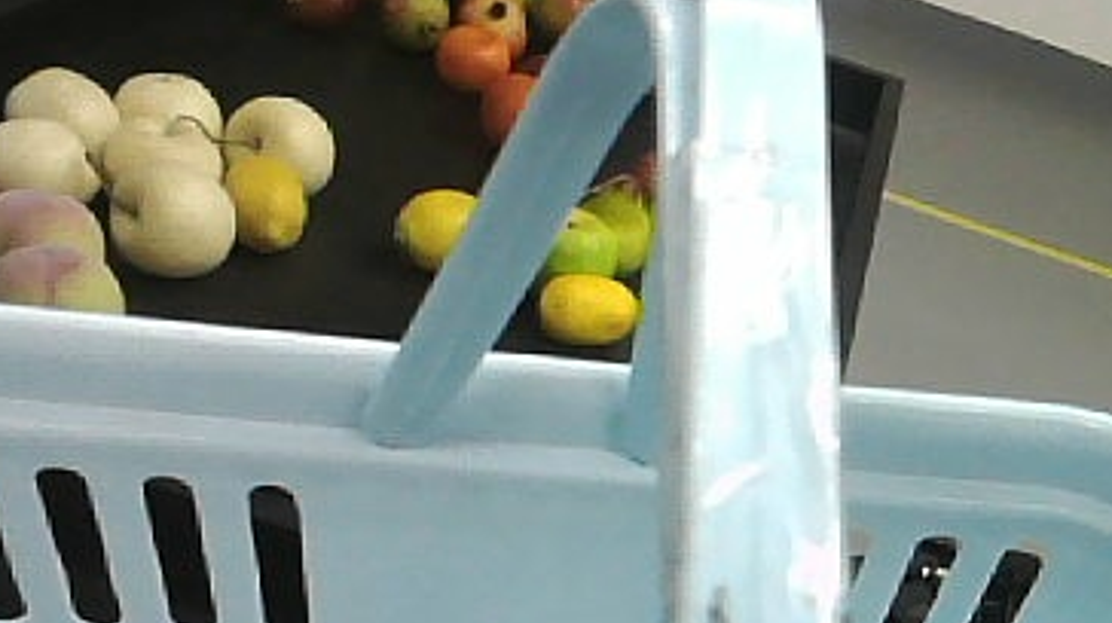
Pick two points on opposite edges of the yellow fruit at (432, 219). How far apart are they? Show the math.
Physical size ≈ 5.8 cm
Opposite edges: (412, 260), (447, 191)
Size in the image = √((447 − 412)² + (260 − 191)²) = 77 px
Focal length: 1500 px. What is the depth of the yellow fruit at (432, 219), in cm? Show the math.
Distance from the camera = focal length × physical size / size in the image = 1500 × 5.8 / 77 = 113.0 cm
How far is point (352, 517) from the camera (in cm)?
26.6
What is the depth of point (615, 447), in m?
0.262
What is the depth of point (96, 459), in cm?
25.1
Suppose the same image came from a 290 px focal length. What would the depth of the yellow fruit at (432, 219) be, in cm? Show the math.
Distance from the camera = focal length × physical size / size in the image = 290 × 5.8 / 77 = 21.8 cm
